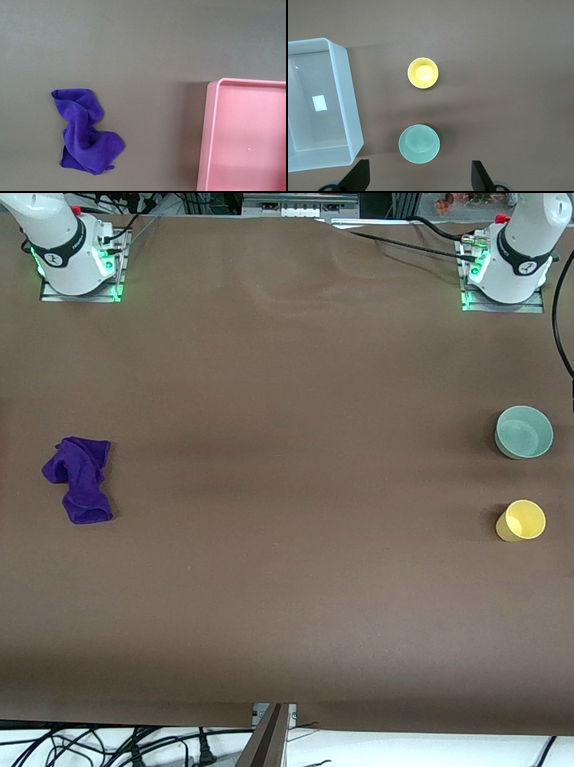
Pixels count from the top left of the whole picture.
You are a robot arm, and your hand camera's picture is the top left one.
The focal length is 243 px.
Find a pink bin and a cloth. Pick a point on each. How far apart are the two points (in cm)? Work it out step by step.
Pink bin: at (206, 170), depth ≈ 47.7 cm
Cloth: at (86, 140), depth ≈ 51.5 cm
Offset in the image plane ≈ 25.3 cm
Depth offset = 51.5 − 47.7 = 3.8 cm
Straight-line distance = √(offset in the image plane² + depth offset²) = √(25.3² + 3.8²) = 25.6 cm
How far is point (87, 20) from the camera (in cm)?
49.2
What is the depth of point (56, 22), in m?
0.49
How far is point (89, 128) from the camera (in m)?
0.53
